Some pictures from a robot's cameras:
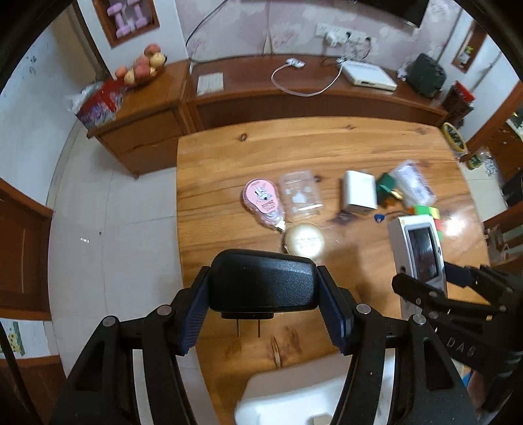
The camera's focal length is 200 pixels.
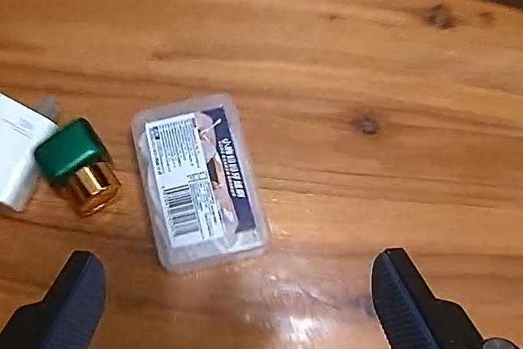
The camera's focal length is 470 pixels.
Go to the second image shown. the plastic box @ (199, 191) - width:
2.2 inches
